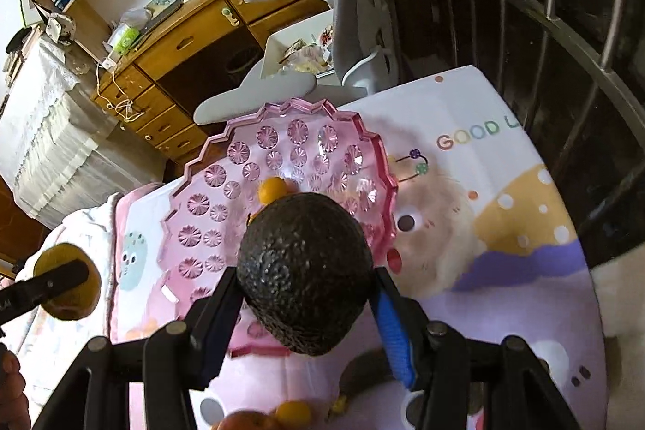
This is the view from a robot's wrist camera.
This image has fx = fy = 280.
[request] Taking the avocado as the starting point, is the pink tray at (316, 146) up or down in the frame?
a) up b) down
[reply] a) up
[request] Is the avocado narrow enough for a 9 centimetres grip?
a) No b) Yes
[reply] b) Yes
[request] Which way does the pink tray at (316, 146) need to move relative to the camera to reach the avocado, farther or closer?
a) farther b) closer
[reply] b) closer
